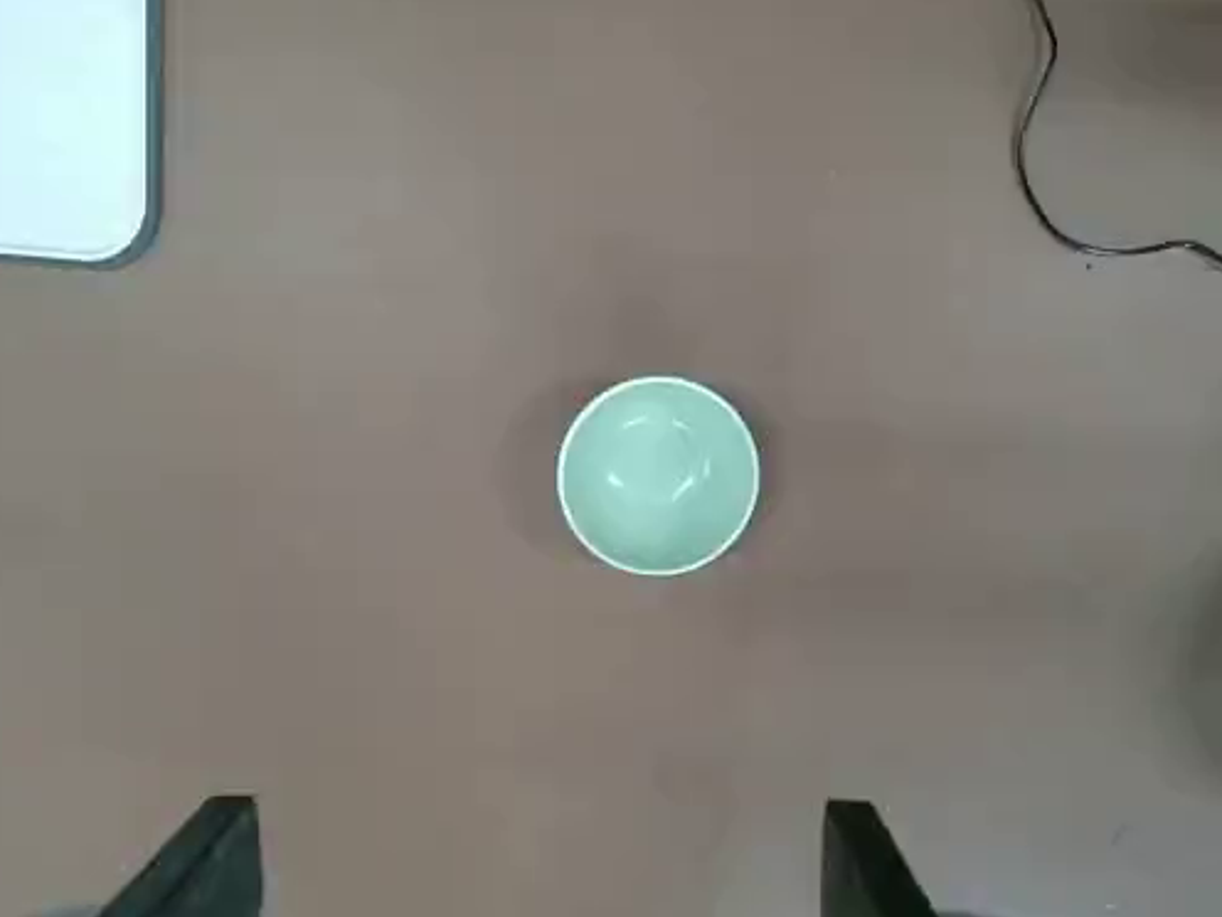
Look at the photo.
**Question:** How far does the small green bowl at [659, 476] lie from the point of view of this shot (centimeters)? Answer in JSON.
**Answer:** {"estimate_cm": 61.2}

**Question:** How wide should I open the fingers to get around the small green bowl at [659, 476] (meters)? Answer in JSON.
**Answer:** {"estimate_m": 0.123}

